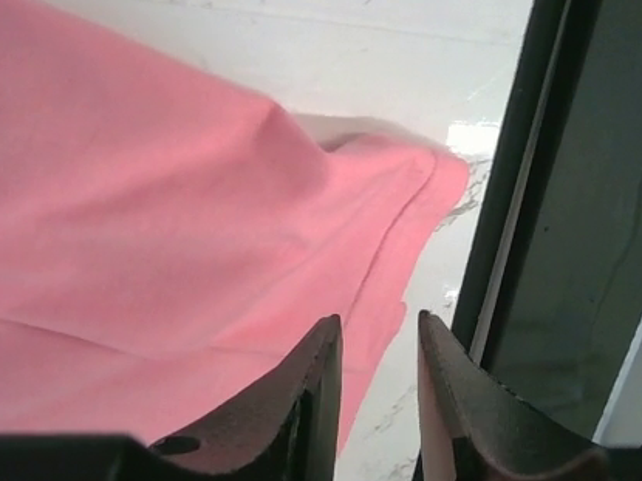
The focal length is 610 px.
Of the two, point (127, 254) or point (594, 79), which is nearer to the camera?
point (127, 254)

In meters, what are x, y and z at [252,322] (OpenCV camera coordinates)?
(-0.028, 0.034, 0.256)

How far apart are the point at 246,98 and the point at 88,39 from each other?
0.051 meters

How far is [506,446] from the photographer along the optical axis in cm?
7.2

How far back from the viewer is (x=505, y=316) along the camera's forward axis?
319mm

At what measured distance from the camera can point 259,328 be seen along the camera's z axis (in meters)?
0.258

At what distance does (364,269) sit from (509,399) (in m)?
0.175

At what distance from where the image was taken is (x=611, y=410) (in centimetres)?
40.5

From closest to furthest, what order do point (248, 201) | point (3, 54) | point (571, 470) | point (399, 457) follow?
point (571, 470) < point (3, 54) < point (248, 201) < point (399, 457)

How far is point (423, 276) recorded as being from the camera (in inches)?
11.15

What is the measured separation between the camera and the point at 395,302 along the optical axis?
0.282 metres

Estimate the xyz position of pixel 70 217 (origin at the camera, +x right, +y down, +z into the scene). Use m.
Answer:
(-0.082, -0.008, 0.208)

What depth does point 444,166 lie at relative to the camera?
0.813 feet

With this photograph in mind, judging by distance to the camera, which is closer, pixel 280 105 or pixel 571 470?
pixel 571 470

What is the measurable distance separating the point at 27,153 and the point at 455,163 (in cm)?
15.6

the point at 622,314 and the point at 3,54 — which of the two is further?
the point at 622,314

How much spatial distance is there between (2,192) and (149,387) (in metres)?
0.095

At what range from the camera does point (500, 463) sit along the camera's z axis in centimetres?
6.4

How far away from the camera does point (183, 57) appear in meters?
0.200

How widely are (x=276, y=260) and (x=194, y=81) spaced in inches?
3.05

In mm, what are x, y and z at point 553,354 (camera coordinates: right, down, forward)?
(138, 68, 348)

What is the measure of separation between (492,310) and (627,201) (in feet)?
0.309

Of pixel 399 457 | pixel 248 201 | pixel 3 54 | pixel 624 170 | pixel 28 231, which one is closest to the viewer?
pixel 3 54
